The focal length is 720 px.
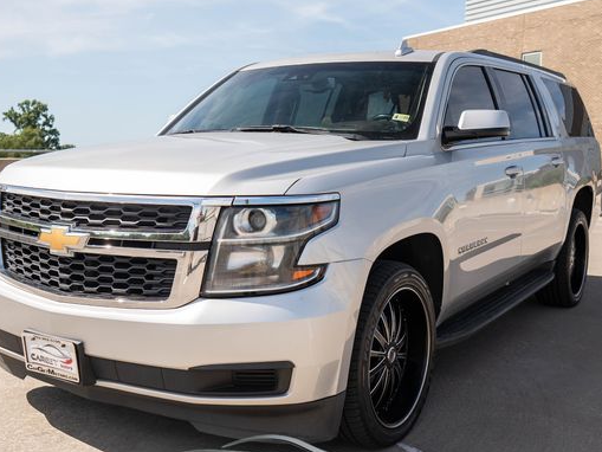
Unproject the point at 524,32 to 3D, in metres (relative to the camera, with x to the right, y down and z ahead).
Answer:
(11.72, -10.14, 38.69)

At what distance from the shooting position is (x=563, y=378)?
14.1 feet

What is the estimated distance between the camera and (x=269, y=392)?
2641 millimetres

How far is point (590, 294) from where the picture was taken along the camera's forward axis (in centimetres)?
701

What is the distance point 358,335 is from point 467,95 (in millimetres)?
2037

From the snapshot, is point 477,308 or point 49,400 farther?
point 477,308

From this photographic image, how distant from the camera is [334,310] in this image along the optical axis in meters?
2.65

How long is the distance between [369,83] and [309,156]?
4.22 feet

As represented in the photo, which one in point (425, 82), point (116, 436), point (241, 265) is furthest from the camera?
point (425, 82)

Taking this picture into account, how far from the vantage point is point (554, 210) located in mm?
5420

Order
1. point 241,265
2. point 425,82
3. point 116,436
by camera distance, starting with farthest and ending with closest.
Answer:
point 425,82 → point 116,436 → point 241,265

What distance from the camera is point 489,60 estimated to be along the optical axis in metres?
4.78

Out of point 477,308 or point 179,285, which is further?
point 477,308

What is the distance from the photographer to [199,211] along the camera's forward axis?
258cm

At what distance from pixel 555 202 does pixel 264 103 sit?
7.98 feet

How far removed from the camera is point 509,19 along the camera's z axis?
39.6 m

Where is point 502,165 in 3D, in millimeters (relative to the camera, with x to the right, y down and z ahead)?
(1195, -361, 4357)

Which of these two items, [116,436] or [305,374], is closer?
[305,374]

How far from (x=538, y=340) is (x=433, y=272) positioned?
1861 mm

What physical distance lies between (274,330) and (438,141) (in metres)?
1.66

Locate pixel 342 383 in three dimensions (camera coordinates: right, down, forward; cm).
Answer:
(16, 61, 276)

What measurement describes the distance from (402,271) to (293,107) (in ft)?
4.89

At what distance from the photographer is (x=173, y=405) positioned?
2.69 metres
